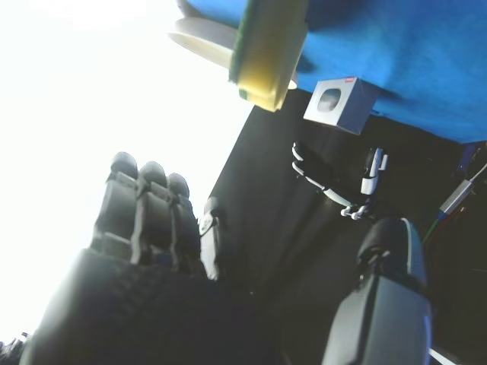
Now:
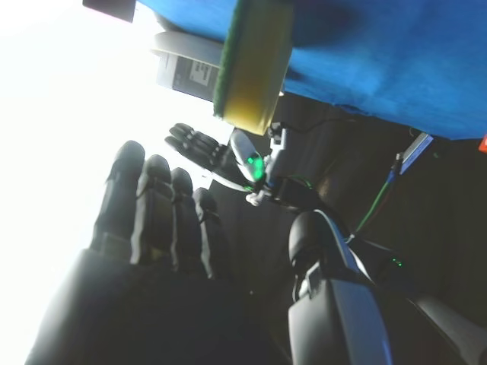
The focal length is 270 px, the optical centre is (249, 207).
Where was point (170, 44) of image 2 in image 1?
[191, 29]
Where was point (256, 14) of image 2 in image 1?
out of view
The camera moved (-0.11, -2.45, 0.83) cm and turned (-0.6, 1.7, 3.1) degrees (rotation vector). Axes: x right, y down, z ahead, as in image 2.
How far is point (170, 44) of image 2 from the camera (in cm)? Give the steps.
Same point in image 1: (191, 29)
Lens distortion: too large to triangulate
Depth by eye: about 26.7 cm
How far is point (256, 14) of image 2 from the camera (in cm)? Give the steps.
Same point in image 1: out of view, so can't triangulate
Depth by eye: about 13.0 cm
